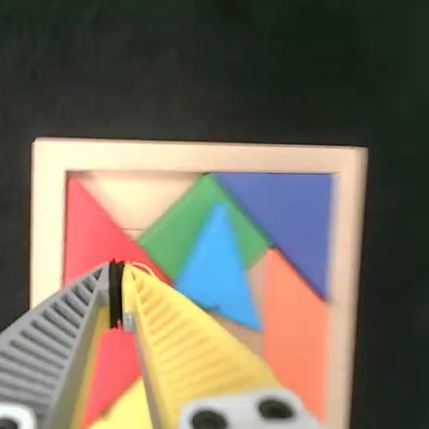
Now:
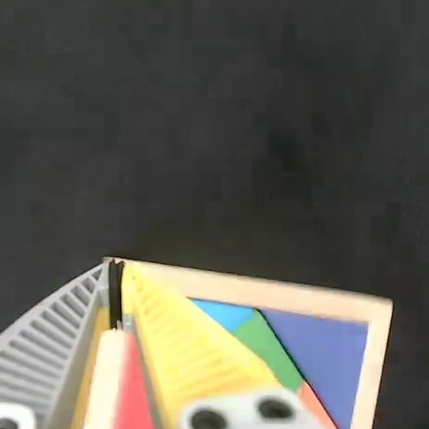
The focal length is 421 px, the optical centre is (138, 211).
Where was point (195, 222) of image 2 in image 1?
[122, 92]
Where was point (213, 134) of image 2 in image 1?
out of view
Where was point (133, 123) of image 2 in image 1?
out of view
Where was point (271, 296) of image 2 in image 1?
[221, 160]
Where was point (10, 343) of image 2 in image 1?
on the gripper
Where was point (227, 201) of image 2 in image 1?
[154, 63]
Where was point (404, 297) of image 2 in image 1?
[376, 142]
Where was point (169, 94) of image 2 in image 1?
out of view
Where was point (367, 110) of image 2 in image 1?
out of view
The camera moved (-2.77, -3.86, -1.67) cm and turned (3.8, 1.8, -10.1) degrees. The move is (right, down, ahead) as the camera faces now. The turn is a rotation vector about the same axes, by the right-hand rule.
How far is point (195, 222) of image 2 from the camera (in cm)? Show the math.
In image 1: (122, 92)
Lens distortion: small
Without the rotation = (122, 92) rotated by (-3.8, -1.8, 10.1) degrees = (128, 119)
Disparity in y = 119 - 222 = -103 px
Pixels from centre = 119 - 211 = -92 px
Depth = (focal length × move down - pixels from centre × move ahead) / disparity = (421 × (-3.86) - (-92) × (-1.67)) / (-103) = (-1625.06 - 153.64) / (-103) = -1778.7 / (-103) = 17.3 cm
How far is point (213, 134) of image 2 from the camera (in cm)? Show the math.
In image 1: out of view, so can't triangulate
Depth ≈ 17.3 cm
